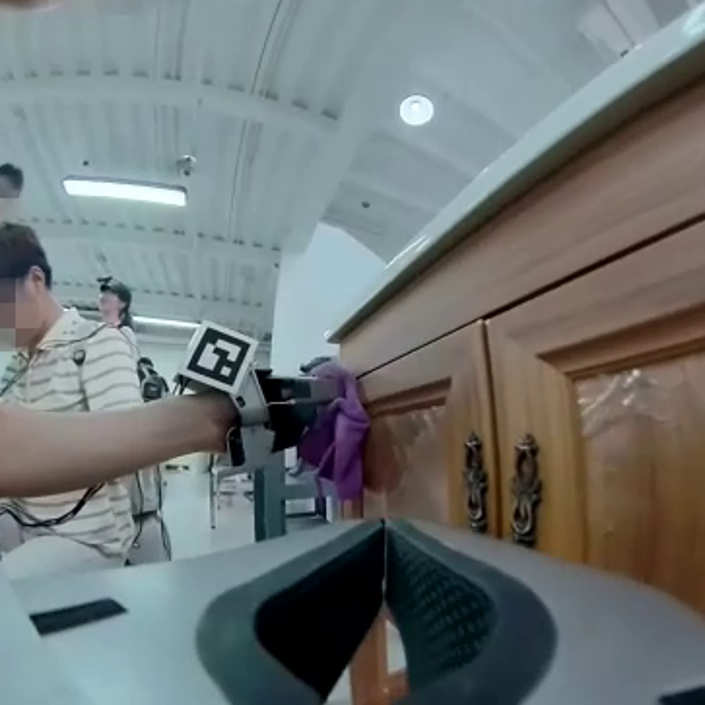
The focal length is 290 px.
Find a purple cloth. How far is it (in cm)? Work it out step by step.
Location: (333, 441)
Opposite edges: (328, 482), (341, 367)
Size in the image = √((341 − 328)² + (482 − 367)²) = 116 px
True size ≈ 15.2 cm
Distance = focal length × true size / size in the image = 290 × 15.2 / 116 = 38.0 cm
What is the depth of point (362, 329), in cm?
38.4
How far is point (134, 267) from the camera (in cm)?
326.2
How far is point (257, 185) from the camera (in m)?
2.397
